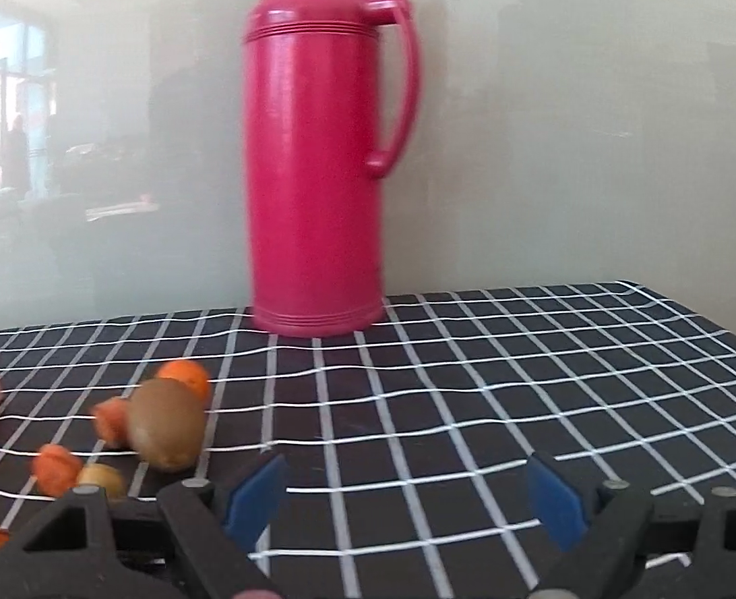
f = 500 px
Of the spot at column 615, row 384 and the spot at column 231, row 456, which one is farther from the camera?
spot at column 615, row 384
Figure out whether the spot at column 269, row 344 or the spot at column 517, row 144 is nearer the camera.
spot at column 269, row 344
In this photo, does the spot at column 416, row 591 lie less than 0.4 meters from the point the shot was taken from?
Yes
The spot at column 575, row 93 — depth? I need it in m. Leave out the unit.
0.535
The spot at column 437, row 552 is how far from the camera? I need it in m. Leave out the unit.
0.205
Work out how far the spot at column 269, row 344 is from the spot at column 416, row 591. I need it in m. Leave out the unit.
0.284
Please compute the straight-line distance between the spot at column 615, row 384 and the spot at column 437, row 552. I need it in m. Leave out the unit.
0.217
